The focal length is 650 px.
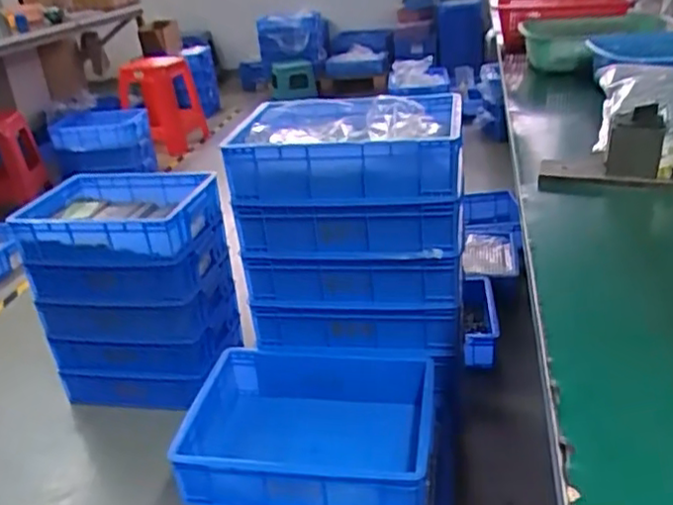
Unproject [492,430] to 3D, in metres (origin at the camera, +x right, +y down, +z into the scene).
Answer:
(0.337, 0.385, 1.416)

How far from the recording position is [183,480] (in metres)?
1.041

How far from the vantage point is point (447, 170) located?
102.9 centimetres

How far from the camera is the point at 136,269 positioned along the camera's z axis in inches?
56.98

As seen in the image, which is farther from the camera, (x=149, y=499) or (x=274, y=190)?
(x=149, y=499)

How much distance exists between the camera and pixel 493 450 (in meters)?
1.374

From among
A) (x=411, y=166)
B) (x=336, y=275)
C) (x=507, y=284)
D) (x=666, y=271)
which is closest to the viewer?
(x=666, y=271)

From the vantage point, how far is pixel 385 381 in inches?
48.77

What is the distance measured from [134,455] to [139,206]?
2.132ft

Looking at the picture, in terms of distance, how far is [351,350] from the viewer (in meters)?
1.238

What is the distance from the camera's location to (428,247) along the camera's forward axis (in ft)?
3.660

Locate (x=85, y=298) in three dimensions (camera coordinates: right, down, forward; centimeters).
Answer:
(-58.1, 10.7, 151.4)

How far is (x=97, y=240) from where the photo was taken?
1437 mm

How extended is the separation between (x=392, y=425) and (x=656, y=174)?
0.718m

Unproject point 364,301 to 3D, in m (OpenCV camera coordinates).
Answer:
(0.052, 0.089, 1.195)

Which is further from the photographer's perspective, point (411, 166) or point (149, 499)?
point (149, 499)

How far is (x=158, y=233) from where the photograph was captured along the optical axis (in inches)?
55.41

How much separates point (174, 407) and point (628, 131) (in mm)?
1276

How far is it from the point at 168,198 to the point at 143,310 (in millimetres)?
327

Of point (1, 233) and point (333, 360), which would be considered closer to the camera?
point (333, 360)

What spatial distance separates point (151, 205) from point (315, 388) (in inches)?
28.33

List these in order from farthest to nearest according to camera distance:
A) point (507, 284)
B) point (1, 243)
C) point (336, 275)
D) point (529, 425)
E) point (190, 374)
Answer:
point (1, 243), point (507, 284), point (190, 374), point (529, 425), point (336, 275)

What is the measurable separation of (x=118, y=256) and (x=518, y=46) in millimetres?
950
